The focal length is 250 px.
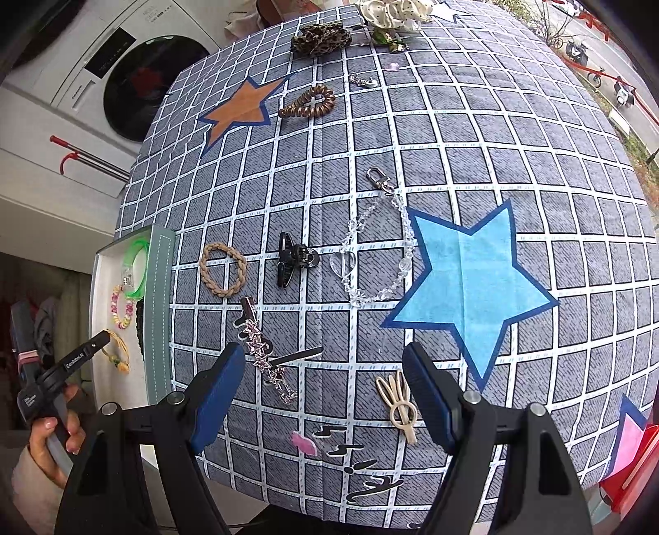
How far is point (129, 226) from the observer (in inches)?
12.71

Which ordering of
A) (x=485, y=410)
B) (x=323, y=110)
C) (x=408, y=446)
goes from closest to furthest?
(x=485, y=410) → (x=408, y=446) → (x=323, y=110)

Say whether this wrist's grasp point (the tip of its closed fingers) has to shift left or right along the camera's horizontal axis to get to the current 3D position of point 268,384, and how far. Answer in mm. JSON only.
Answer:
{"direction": "left", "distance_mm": 45}

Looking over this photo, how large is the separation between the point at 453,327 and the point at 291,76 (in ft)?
1.11

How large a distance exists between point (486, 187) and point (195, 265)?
0.912 ft

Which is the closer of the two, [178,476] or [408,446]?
[178,476]

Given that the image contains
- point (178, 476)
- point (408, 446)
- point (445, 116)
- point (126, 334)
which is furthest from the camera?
point (126, 334)

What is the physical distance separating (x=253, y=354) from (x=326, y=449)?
0.319 feet

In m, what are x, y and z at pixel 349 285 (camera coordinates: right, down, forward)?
(0.019, 0.003, 0.181)

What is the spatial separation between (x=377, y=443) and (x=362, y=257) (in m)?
0.14

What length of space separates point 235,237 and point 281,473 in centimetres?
22.2

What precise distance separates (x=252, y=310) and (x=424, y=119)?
227 millimetres

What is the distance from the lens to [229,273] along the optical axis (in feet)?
0.73

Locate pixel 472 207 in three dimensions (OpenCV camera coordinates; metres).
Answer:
(0.111, -0.055, 0.160)

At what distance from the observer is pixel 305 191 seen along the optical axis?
20.8cm

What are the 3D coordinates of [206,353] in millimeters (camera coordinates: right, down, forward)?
(-112, 70, 218)

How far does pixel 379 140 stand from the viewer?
7.66 inches

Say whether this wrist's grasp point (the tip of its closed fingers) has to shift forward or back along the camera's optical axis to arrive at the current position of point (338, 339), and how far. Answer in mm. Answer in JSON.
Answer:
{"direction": "forward", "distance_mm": 50}

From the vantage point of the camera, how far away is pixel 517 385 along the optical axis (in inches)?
5.08

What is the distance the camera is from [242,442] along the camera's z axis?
0.19m

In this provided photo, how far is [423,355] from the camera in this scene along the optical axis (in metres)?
0.09

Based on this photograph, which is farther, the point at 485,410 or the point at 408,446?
the point at 408,446

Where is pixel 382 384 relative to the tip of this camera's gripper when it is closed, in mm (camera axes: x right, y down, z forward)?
(40, 35, 34)

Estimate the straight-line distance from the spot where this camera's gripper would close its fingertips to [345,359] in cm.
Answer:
5.2

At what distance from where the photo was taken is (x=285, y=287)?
195 mm

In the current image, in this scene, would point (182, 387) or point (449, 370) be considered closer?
point (449, 370)

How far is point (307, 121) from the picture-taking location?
8.79 inches
